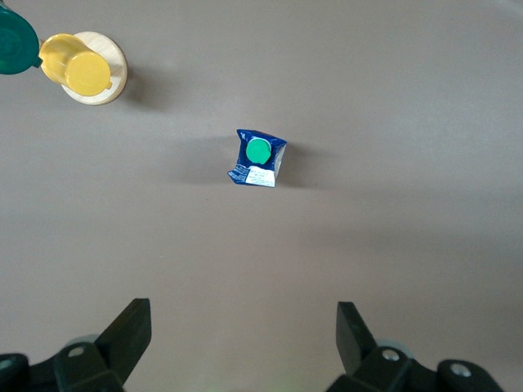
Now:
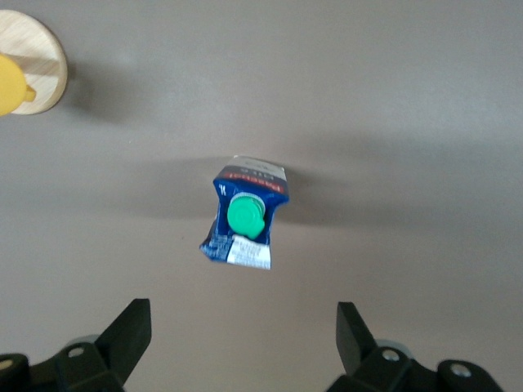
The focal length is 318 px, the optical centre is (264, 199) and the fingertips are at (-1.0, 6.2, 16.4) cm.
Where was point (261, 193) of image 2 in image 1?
[268, 138]
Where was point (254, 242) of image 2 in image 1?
[264, 169]
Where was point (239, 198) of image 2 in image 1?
[254, 140]
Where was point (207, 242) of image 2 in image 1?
[233, 169]
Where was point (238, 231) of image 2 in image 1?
[253, 161]
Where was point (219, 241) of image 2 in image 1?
[240, 169]
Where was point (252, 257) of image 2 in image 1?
[262, 179]
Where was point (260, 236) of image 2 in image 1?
[268, 162]
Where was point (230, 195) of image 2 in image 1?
[248, 139]
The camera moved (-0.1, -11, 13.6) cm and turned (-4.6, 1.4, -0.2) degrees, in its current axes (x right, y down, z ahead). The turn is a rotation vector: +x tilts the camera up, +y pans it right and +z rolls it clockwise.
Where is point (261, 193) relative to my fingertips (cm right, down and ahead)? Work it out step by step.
Match in image 1: (268, 138)
Lens distortion: small
Without the rotation = (268, 138) rotated by (4.6, -1.4, 0.2) degrees = (260, 111)
Disparity in y = 111 - 193 = -82 px
Pixels from centre = 111 - 199 = -88 px
Depth = (focal length × move down - pixels from centre × move ahead) / disparity = (318 × (-11) - (-88) × 13.6) / (-82) = (-3498 - (-1196.8)) / (-82) = -2301.2 / (-82) = 28.1 cm
Right of the camera = (x - centre x) × depth / focal length = (261 - 264) × 28.1 / 318 = -0.3 cm
Down from the camera = (y - centre y) × depth / focal length = (193 - 199) × 28.1 / 318 = -0.5 cm
Offset = (right, down, depth) - fingertips = (-0.3, -0.5, 28.1) - (-1.0, 6.2, 16.4) = (0.7, -6.7, 11.7) cm
Would closing now pinch that exact spot? no
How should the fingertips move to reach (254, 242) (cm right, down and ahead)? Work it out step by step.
Match in image 1: (264, 169)
Lens distortion: small
Without the rotation = (264, 169) rotated by (4.6, -1.4, 0.2) degrees = (256, 143)
Disparity in y = 143 - 242 = -99 px
Pixels from centre = 143 - 199 = -56 px
Depth = (focal length × move down - pixels from centre × move ahead) / disparity = (318 × (-11) - (-56) × 13.6) / (-99) = (-3498 - (-761.6)) / (-99) = -2736.4 / (-99) = 27.6 cm
Right of the camera = (x - centre x) × depth / focal length = (254 - 264) × 27.6 / 318 = -0.9 cm
Down from the camera = (y - centre y) × depth / focal length = (242 - 199) × 27.6 / 318 = 3.7 cm
Offset = (right, down, depth) - fingertips = (-0.9, 3.7, 27.6) - (-1.0, 6.2, 16.4) = (0.1, -2.5, 11.2) cm
Would closing now pinch that exact spot? no
